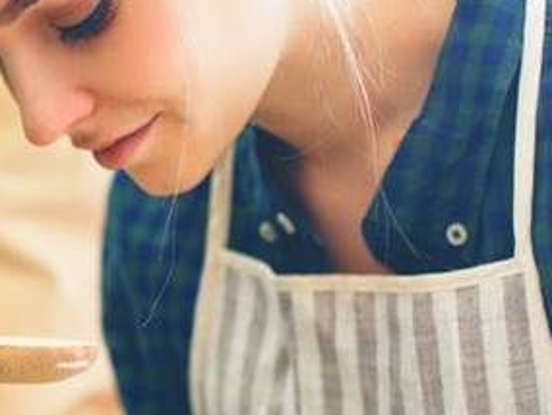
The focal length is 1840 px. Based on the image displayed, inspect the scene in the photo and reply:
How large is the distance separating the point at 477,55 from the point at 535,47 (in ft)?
0.11

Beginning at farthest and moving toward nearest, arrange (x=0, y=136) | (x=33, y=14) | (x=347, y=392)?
(x=0, y=136) → (x=347, y=392) → (x=33, y=14)

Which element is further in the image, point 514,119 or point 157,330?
point 157,330

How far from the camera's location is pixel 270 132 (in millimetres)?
1241

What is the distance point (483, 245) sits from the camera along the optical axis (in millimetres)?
1123

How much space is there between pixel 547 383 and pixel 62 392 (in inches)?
32.7

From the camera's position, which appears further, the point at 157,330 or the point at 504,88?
the point at 157,330

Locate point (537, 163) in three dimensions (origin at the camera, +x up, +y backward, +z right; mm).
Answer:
(26, -1096, 154)

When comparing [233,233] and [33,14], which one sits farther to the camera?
[233,233]

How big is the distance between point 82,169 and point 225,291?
2.16 feet

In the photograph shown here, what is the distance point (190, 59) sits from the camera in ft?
3.28

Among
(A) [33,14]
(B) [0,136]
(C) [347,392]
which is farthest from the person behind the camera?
(B) [0,136]

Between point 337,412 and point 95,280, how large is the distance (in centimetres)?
74

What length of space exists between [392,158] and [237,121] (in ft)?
0.51

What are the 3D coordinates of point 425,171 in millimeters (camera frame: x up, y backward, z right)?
(22, -1128, 91)

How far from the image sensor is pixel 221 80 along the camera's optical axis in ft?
3.35

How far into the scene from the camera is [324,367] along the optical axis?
1208 millimetres

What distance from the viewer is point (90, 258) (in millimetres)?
1895

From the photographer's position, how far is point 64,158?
6.18 ft

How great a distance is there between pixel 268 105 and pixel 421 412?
22 cm

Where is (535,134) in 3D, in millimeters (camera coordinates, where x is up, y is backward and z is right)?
(43, -1097, 153)

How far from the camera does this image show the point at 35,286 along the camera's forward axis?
1852 mm

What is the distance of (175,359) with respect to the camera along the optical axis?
4.39 ft
